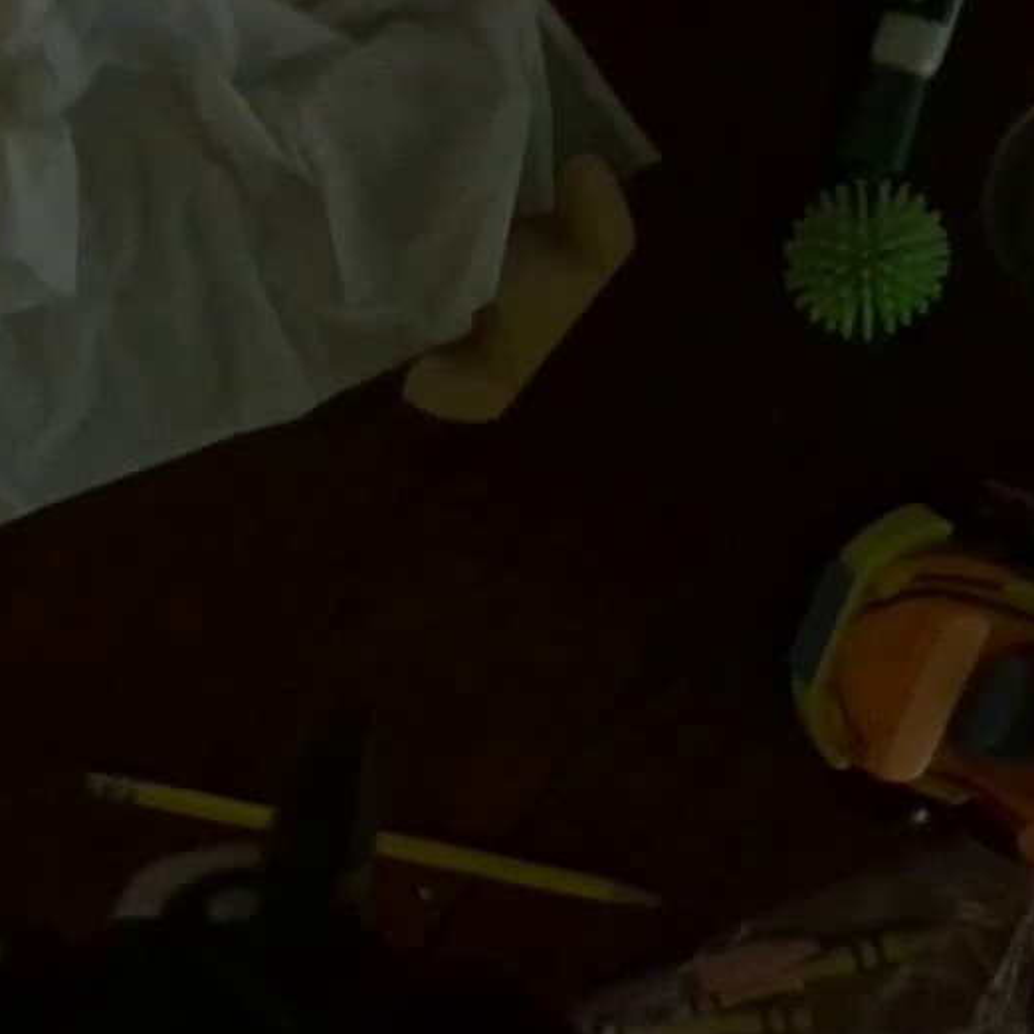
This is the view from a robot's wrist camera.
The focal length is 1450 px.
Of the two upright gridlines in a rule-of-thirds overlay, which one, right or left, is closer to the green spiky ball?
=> right
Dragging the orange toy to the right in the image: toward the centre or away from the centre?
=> away from the centre
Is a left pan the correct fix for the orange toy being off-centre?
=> no
